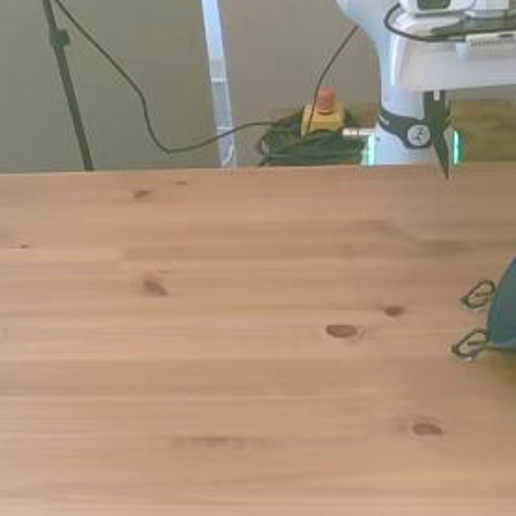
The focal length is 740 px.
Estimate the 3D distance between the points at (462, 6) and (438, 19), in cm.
2.6
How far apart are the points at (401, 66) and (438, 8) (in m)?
0.066
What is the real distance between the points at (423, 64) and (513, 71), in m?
0.088
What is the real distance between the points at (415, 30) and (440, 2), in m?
0.034
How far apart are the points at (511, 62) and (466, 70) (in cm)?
4.3
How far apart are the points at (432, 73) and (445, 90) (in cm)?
2.7
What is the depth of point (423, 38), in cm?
70.9
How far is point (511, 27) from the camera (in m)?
0.691
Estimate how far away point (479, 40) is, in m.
0.709
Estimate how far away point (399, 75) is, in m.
0.722
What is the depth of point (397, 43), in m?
0.704
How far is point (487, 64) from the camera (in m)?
0.717
